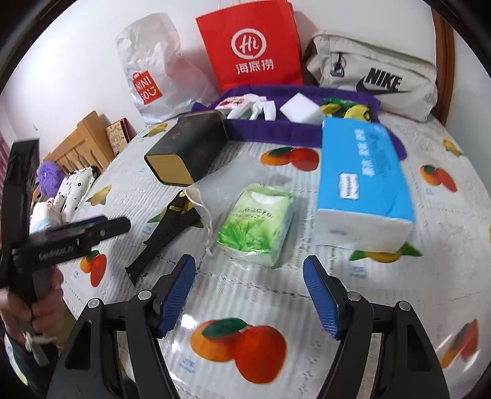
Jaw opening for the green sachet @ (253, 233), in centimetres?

5.7 centimetres

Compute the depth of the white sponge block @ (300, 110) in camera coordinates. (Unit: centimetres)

26.4 centimetres

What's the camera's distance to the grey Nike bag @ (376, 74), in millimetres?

260 millimetres

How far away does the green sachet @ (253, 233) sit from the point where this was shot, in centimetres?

16.5 centimetres

